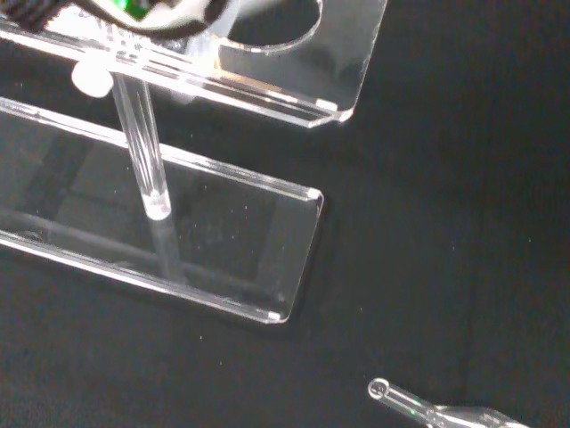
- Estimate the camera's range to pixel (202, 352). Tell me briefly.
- Roughly 0.312 m.
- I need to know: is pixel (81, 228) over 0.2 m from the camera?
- yes
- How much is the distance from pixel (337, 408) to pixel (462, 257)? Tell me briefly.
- Around 0.130 m, point to point.
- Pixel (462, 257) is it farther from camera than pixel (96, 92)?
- yes
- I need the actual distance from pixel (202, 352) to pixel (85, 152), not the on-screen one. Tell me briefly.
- 0.157 m
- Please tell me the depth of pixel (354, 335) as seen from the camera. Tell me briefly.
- Estimated at 0.326 m.
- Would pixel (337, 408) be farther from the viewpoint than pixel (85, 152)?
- no
